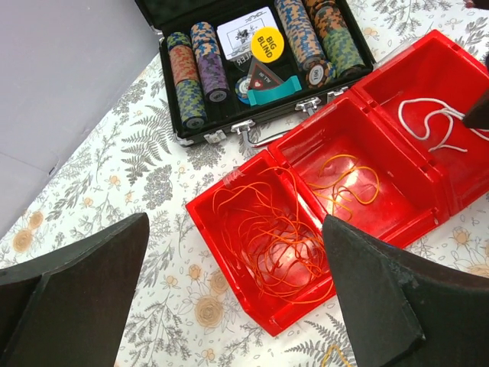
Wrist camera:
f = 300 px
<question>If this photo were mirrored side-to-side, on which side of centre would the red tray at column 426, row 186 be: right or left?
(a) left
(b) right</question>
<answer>(a) left</answer>
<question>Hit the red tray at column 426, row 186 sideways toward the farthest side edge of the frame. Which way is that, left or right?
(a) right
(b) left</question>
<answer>(b) left</answer>
